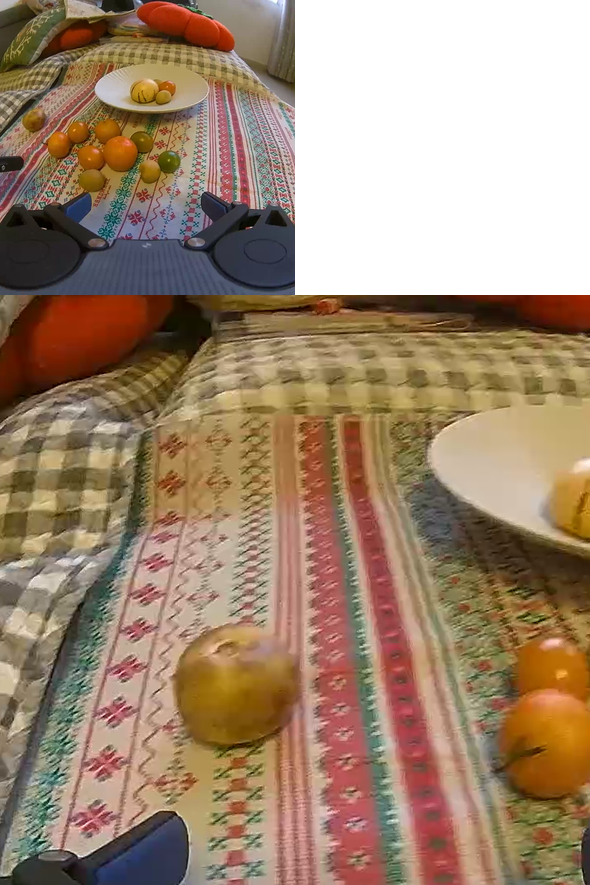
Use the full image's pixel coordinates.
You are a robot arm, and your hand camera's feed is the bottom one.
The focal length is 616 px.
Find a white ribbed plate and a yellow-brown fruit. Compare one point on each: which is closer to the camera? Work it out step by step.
White ribbed plate: at (486, 462), depth ≈ 36.2 cm
Yellow-brown fruit: at (237, 683), depth ≈ 21.9 cm
Comparison: 21.9 < 36.2
Answer: yellow-brown fruit
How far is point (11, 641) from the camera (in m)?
0.235
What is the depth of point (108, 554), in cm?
30.3
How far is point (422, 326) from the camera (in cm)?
50.7
